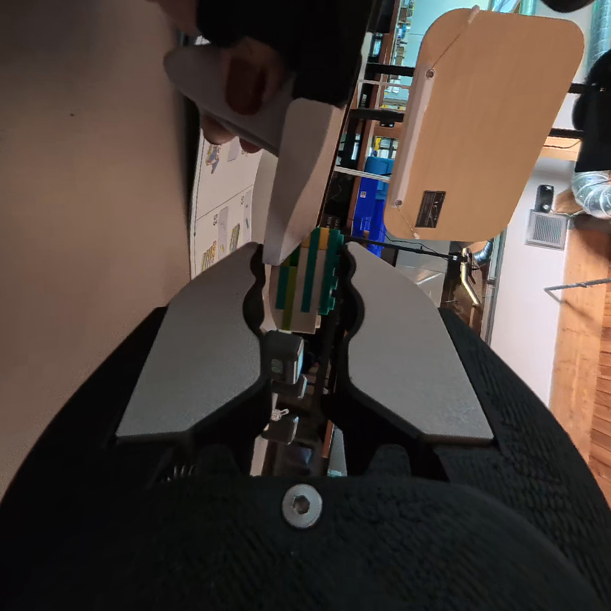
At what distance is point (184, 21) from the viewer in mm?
112

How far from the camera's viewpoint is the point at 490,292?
397.6 cm

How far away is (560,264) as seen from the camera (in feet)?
12.306

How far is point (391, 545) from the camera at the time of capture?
50 mm

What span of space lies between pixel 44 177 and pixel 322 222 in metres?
1.936

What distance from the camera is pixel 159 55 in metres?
0.162

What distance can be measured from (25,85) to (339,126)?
106mm

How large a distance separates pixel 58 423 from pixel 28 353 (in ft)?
0.306

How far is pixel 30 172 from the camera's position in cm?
11.7

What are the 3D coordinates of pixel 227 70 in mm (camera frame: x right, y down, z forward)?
(-23, -69, 93)

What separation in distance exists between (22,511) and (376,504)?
54mm

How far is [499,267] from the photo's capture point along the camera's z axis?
387.3cm

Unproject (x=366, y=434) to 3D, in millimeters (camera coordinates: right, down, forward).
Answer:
(13, 26, 75)

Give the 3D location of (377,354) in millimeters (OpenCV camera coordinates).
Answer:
(17, 10, 81)

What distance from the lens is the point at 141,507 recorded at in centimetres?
5.3

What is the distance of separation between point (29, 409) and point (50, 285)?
0.170 feet

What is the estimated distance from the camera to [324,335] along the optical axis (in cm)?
188.9

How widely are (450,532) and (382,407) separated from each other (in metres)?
0.023
